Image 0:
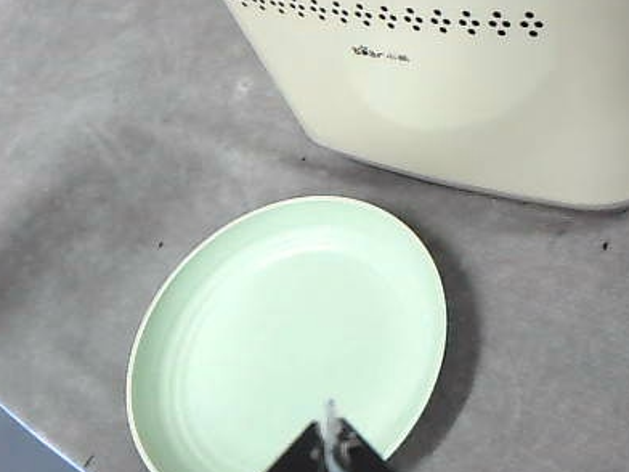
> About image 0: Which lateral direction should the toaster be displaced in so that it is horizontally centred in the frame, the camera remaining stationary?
left
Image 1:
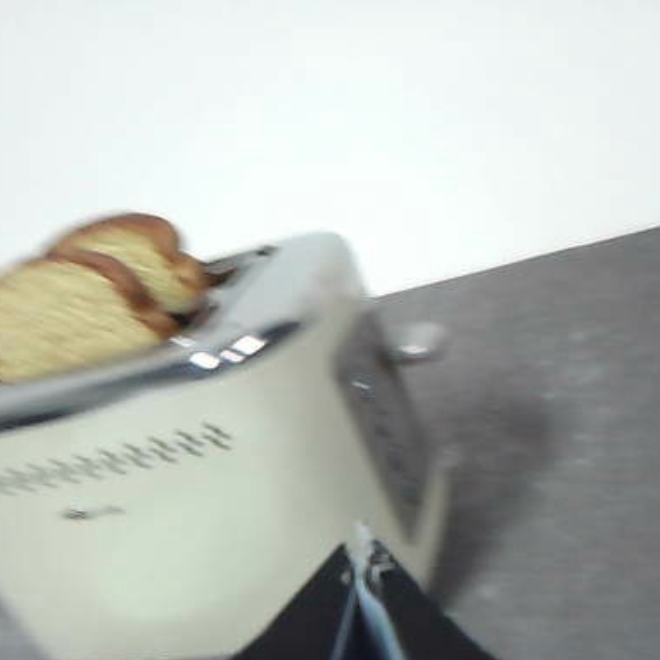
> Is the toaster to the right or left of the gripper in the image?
left
